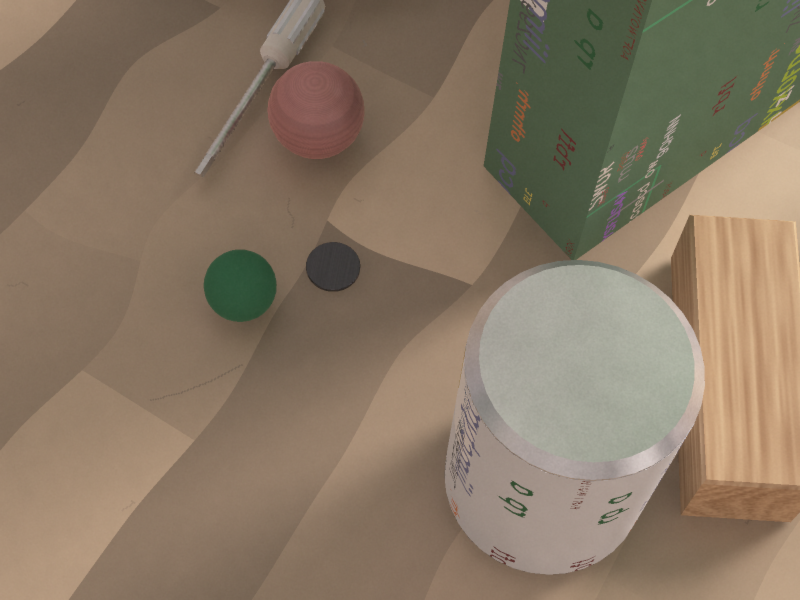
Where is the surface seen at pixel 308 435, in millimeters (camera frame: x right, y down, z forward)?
(-35, 51, 523)

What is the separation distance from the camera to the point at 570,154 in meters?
0.51

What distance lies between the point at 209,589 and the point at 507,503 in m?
0.12

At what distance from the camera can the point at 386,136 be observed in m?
0.59

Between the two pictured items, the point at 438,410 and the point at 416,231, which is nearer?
the point at 438,410

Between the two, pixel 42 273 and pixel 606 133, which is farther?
pixel 42 273

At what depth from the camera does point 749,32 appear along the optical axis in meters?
0.49

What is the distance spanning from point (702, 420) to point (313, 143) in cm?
18.8

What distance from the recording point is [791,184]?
582 mm

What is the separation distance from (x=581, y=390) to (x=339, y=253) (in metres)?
0.17

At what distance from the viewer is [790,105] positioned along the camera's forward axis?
595 millimetres

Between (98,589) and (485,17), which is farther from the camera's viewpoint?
(485,17)

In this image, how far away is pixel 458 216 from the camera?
0.57 m

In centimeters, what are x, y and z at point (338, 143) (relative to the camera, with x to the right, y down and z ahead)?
(-2.5, -6.3, 55.7)

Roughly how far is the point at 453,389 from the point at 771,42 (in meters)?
0.18

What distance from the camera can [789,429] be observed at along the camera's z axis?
49.0cm

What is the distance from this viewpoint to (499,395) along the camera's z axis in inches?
16.29
